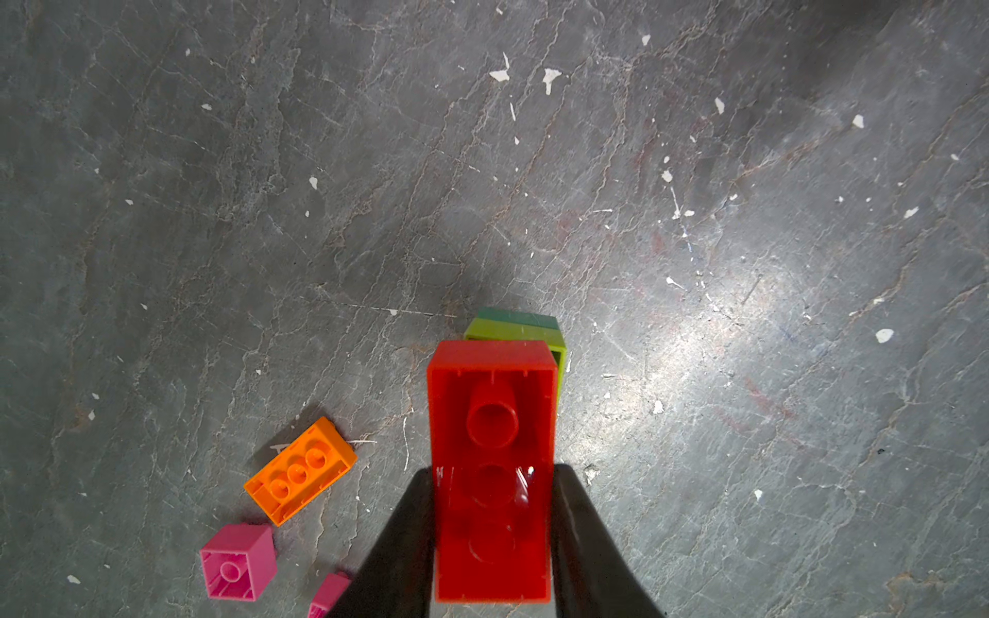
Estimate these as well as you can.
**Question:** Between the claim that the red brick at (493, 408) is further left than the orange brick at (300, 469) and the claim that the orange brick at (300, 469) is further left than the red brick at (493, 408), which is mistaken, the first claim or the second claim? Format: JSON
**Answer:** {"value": "the first claim"}

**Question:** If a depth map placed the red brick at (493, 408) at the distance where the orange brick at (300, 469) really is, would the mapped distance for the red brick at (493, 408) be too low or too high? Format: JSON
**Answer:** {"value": "too high"}

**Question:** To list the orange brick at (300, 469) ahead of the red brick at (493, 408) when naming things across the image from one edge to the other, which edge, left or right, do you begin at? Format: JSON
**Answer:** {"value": "left"}

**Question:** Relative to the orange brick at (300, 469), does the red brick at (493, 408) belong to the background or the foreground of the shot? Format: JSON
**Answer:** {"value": "the foreground"}

